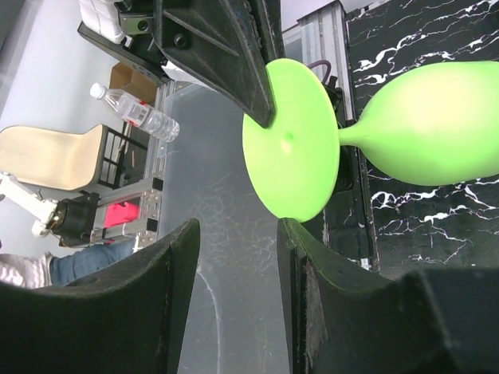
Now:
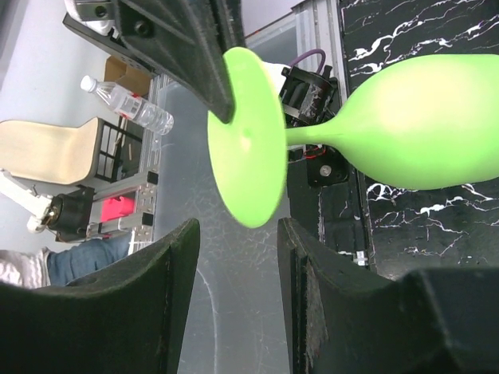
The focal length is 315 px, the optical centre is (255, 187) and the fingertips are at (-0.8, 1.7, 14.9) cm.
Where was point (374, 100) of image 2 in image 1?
[396, 104]
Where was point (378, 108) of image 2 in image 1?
[401, 111]
